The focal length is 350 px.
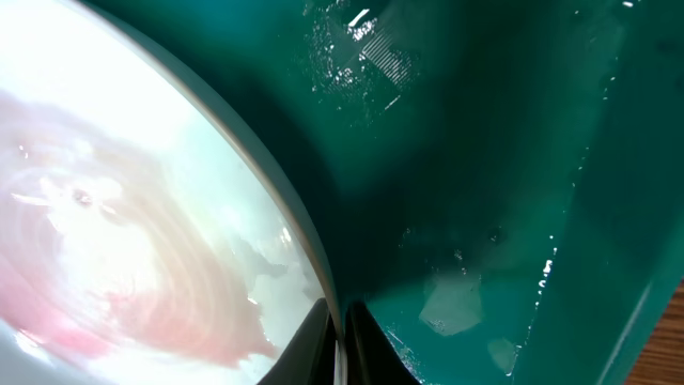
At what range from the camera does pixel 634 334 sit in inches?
3.23

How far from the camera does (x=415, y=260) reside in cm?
9.2

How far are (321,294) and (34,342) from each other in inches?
5.53

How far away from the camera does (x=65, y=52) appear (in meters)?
0.08

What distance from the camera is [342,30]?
0.07m

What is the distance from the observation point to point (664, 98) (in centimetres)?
6.2

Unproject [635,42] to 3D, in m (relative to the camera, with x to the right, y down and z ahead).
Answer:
(0.052, -0.026, 0.060)

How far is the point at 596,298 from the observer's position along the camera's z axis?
0.266 ft

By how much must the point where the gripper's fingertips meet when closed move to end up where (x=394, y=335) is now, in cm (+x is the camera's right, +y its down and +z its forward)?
(1.7, 0.9, 1.1)

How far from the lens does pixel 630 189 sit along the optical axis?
70 millimetres

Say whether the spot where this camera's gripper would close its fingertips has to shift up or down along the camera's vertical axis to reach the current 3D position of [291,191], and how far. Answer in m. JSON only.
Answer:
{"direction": "up", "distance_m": 0.035}

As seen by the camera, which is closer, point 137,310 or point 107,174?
point 107,174

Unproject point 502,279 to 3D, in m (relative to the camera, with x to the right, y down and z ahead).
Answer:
(0.042, 0.023, 0.089)

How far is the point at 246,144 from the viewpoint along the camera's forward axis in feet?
0.28

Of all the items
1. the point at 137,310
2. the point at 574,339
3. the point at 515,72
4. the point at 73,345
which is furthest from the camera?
the point at 73,345

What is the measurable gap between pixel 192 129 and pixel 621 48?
0.09 metres

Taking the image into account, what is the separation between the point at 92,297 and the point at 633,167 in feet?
0.55

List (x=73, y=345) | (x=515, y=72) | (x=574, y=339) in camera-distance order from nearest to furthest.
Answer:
1. (x=515, y=72)
2. (x=574, y=339)
3. (x=73, y=345)

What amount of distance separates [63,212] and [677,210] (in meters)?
0.16

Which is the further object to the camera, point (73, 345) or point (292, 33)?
point (73, 345)

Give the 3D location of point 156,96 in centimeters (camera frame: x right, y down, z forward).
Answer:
(-4.4, -2.3, 8.3)

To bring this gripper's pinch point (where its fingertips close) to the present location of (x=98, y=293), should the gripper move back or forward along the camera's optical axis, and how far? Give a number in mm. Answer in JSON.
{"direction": "forward", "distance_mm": 31}

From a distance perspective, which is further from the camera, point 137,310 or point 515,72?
point 137,310

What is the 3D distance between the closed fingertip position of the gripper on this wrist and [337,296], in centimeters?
0.9

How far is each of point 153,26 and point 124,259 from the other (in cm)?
7.6

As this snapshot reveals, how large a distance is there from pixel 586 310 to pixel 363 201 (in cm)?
6.0

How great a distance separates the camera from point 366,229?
91mm
